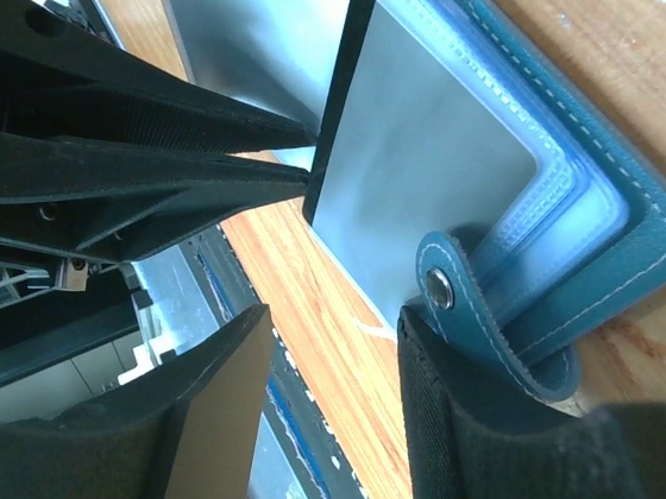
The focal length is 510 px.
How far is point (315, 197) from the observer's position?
6.25 inches

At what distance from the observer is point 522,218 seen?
0.310 feet

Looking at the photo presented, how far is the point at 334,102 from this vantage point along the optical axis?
12.7 centimetres

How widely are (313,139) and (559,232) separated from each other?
0.310ft

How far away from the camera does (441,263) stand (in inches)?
4.24

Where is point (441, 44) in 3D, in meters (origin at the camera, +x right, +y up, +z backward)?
(0.020, 0.038, -0.094)

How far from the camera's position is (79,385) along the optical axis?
4.149 metres

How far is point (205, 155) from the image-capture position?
15.0 centimetres

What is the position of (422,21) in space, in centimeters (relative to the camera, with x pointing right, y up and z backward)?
(1.7, 4.3, -9.5)

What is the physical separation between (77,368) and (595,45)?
15.157ft

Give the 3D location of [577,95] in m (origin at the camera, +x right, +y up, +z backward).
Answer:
(0.040, 0.025, -0.082)

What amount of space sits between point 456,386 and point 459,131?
4.8 cm

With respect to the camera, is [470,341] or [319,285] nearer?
[470,341]

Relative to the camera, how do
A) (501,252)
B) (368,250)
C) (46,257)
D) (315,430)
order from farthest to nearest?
1. (315,430)
2. (46,257)
3. (368,250)
4. (501,252)

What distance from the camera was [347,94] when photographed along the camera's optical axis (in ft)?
0.398

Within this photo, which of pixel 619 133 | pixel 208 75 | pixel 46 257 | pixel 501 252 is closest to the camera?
pixel 619 133

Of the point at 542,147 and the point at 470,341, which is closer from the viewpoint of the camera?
the point at 542,147

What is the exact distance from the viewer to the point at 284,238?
0.767 feet

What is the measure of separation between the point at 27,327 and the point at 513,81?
5.274 meters

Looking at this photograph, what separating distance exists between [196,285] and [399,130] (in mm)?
361

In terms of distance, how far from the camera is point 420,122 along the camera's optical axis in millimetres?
106

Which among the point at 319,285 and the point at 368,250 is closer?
the point at 368,250
